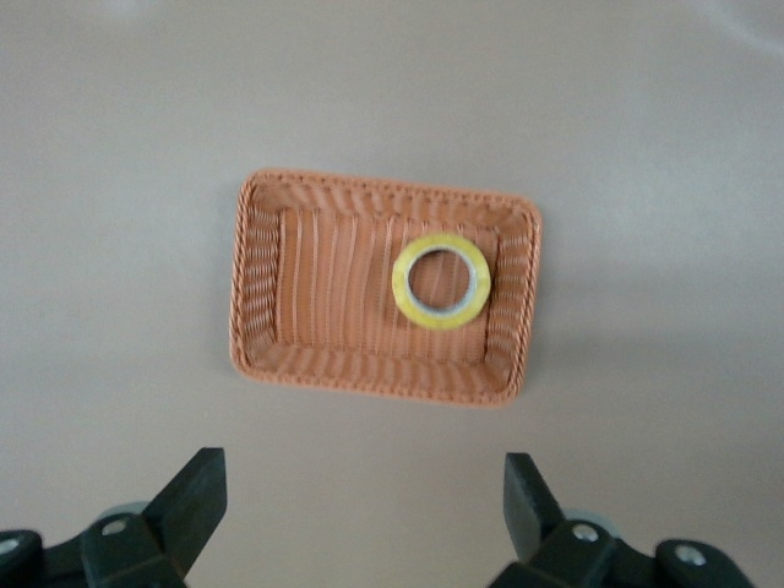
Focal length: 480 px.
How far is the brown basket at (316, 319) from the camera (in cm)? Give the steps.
Physical size ≈ 34.3 cm
Edge pixels: (234, 270), (533, 304)
Apparent size = √((533 - 234)² + (304 - 270)²) = 301 px
Depth = focal length · physical size / apparent size = 480 · 34.3 / 301 = 54.7 cm
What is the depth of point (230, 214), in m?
0.596
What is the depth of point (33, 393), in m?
0.626
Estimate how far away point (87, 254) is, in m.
0.604
